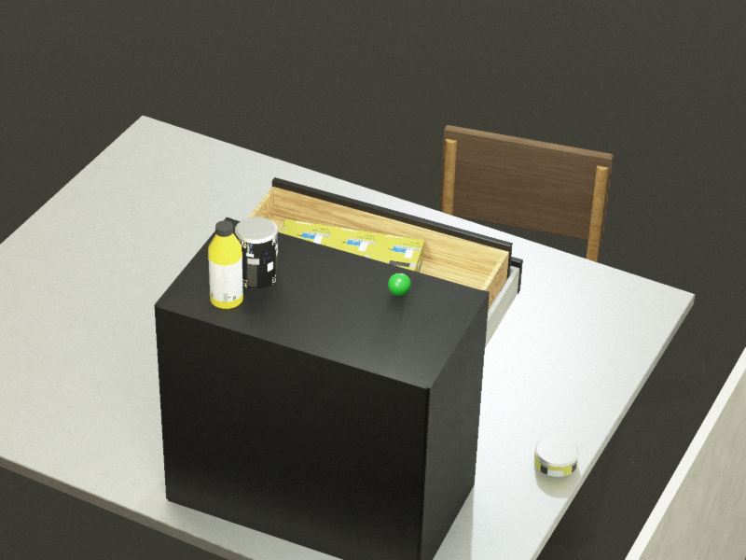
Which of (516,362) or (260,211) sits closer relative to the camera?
(260,211)

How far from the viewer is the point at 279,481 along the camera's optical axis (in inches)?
138.70

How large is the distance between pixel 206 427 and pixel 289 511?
0.22 m

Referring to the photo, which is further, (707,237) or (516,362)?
(707,237)

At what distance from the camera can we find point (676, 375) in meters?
5.42

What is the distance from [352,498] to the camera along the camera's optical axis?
3472mm

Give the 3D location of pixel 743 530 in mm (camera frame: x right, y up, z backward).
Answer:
(836, -565, -4419)

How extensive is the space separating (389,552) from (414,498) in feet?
0.52

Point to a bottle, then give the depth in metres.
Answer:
(225, 267), 3.332 metres

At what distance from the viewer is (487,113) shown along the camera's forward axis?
641.3 centimetres

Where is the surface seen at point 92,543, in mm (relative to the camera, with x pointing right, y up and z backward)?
(-698, -656, -4881)

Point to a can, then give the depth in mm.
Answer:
[258,252], 3374 mm

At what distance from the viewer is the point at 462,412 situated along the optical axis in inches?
137.35

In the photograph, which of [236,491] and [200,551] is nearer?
[236,491]

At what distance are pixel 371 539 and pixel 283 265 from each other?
51.7 cm

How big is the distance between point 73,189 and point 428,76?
2351 millimetres

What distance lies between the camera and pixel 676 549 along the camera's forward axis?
3.68 m

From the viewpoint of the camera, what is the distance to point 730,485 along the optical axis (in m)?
4.04

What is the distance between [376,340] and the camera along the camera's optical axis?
333.2cm
